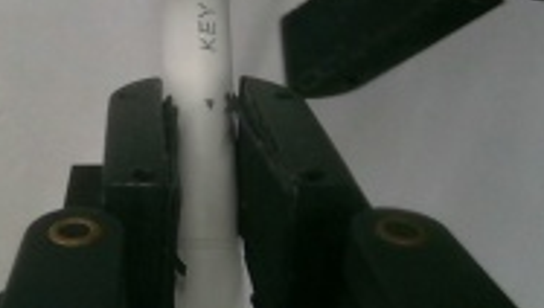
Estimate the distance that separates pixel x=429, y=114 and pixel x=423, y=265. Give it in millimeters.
129
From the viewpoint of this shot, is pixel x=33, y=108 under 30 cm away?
Yes.
